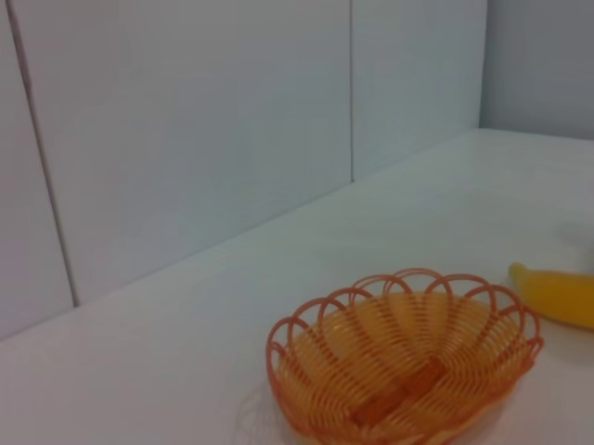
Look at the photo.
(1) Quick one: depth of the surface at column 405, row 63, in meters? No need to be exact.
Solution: In camera coordinates, the surface at column 405, row 63 has a depth of 0.74 m.
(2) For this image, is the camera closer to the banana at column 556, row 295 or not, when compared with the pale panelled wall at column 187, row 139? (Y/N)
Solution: Y
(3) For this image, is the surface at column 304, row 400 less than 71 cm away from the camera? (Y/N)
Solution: Y
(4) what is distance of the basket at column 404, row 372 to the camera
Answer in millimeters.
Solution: In this image, the depth of the basket at column 404, row 372 is roughly 349 mm.
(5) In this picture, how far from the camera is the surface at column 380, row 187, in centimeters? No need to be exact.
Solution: The z-distance from the camera to the surface at column 380, row 187 is 71 cm.
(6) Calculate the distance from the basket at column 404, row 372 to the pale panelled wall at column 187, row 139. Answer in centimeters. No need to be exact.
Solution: The distance of the basket at column 404, row 372 from the pale panelled wall at column 187, row 139 is about 28 cm.
